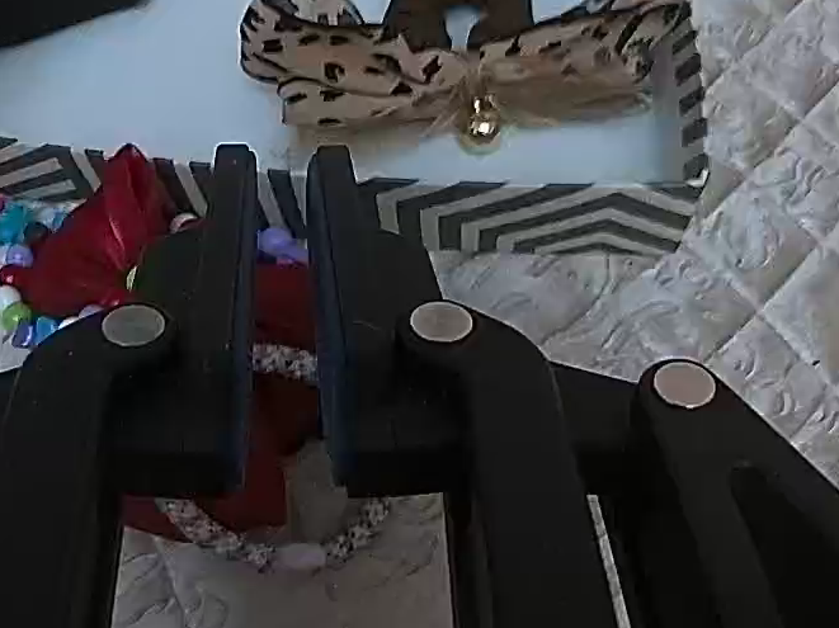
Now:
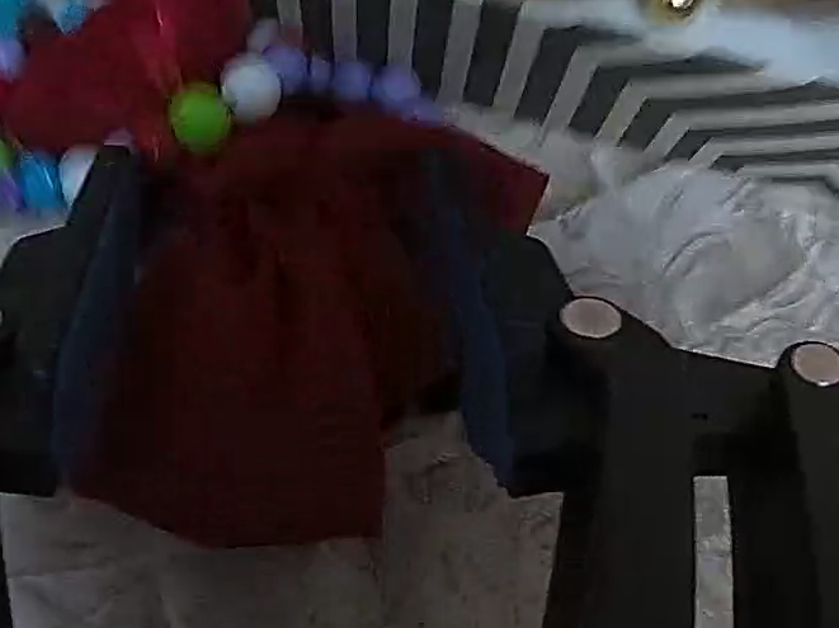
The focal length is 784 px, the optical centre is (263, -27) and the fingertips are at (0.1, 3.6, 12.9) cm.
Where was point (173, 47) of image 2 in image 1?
[122, 239]
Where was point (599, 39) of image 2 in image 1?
[393, 184]
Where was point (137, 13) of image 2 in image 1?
[97, 218]
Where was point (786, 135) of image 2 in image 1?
[553, 221]
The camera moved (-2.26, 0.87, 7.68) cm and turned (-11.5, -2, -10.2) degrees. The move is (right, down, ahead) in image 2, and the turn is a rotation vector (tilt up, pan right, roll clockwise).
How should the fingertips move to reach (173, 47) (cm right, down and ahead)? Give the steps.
Match in image 1: (122, 239)
Lens distortion: too large to triangulate
Depth ≈ 12.4 cm
Right of the camera = (x − centre x) × depth / focal length = (173 − 263) × 12.4 / 784 = -1.4 cm
Down from the camera = (y − centre y) × depth / focal length = (47 − (-27)) × 12.4 / 784 = 1.2 cm
From the fingertips = (right, down, depth) − fingertips = (-1.4, 1.2, 12.4) − (0.1, 3.6, 12.9) = (-1.5, -2.4, -0.5) cm
Would closing now pinch that exact spot? no
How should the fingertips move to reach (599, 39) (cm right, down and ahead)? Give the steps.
Match in image 1: (393, 184)
Lens distortion: too large to triangulate
Depth ≈ 12.0 cm
Right of the camera ≈ 5.5 cm
Down from the camera ≈ 1.1 cm
From the fingertips = (right, down, depth) − fingertips = (5.5, 1.1, 12.0) − (0.1, 3.6, 12.9) = (5.4, -2.5, -0.9) cm
Would closing now pinch that exact spot? no
